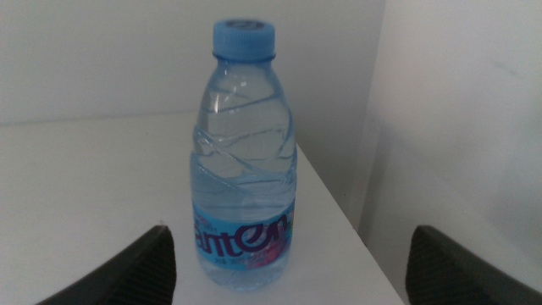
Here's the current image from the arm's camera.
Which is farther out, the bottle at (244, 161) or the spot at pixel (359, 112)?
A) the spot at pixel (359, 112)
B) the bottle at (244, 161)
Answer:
A
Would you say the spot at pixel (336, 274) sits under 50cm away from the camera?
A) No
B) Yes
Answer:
B
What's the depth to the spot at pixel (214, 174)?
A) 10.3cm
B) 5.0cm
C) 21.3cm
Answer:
C
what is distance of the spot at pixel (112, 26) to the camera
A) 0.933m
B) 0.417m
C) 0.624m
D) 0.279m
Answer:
B
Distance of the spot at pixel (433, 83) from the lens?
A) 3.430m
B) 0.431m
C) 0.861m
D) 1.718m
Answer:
B
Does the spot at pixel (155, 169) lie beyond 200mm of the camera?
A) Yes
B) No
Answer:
A
